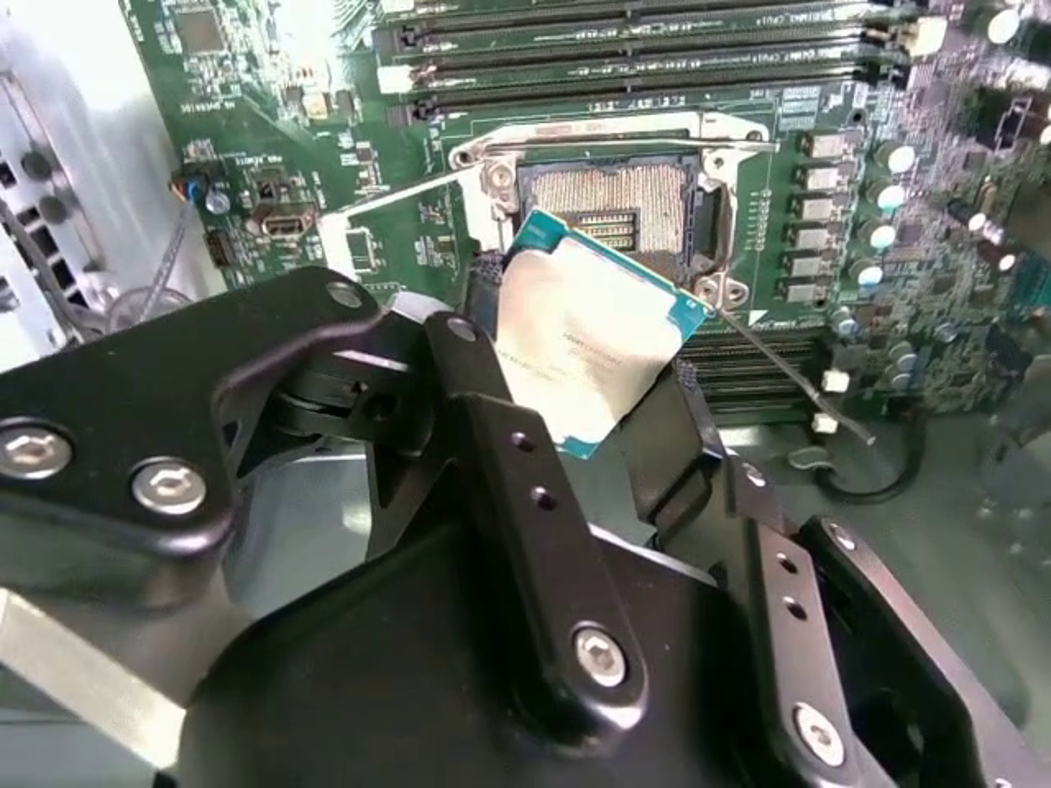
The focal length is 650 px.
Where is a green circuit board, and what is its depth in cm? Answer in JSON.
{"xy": [248, 97], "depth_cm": 20.5}
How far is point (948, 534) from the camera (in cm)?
22.4
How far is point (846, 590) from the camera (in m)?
0.110
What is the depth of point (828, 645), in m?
0.085
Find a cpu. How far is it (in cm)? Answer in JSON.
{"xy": [583, 337], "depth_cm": 14.9}
